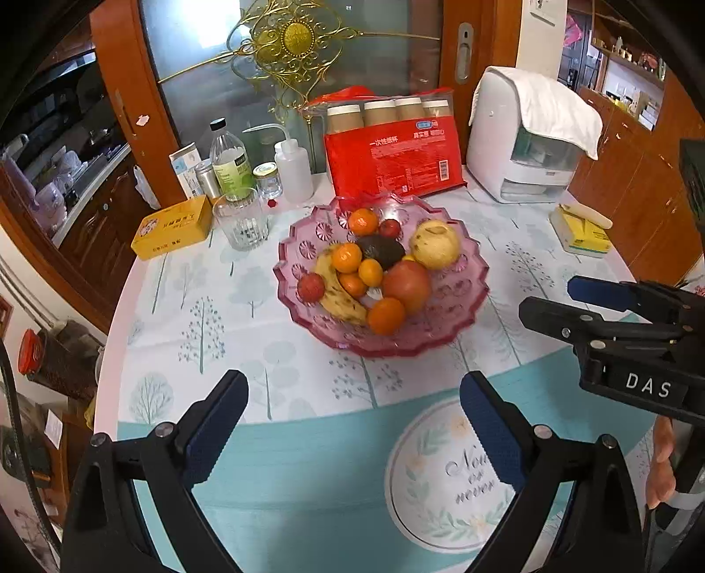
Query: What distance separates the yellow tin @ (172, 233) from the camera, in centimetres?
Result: About 44.1 centimetres.
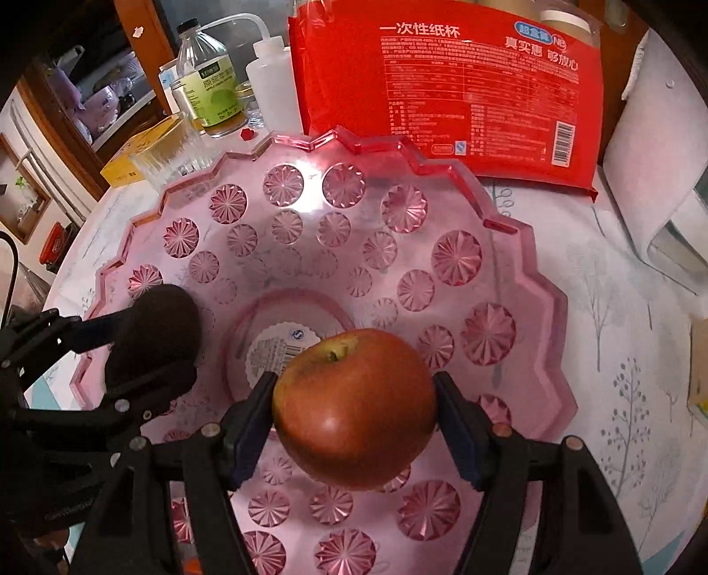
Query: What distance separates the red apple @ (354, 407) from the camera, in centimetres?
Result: About 7.8 centimetres.
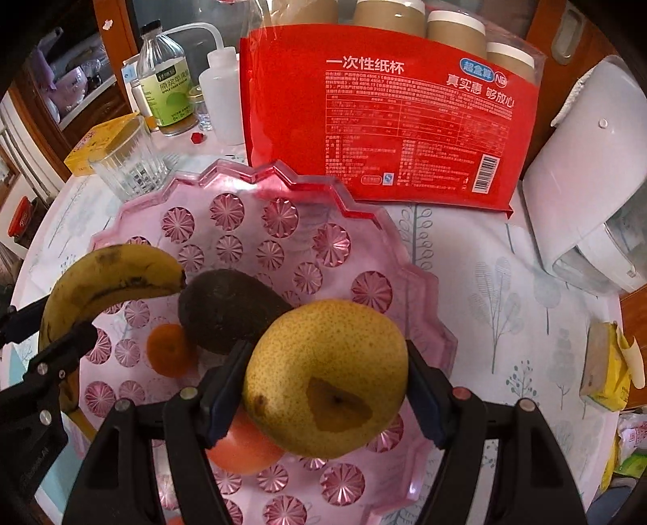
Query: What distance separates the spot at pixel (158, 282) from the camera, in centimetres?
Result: About 10.5 centimetres.
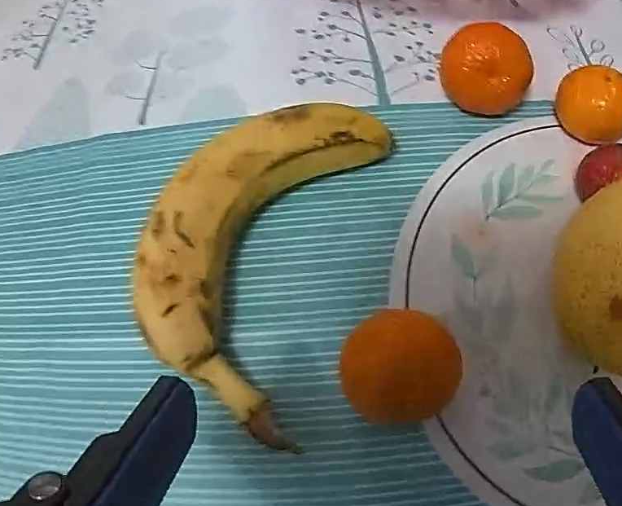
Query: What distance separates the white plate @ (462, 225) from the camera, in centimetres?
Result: About 20.5 centimetres.
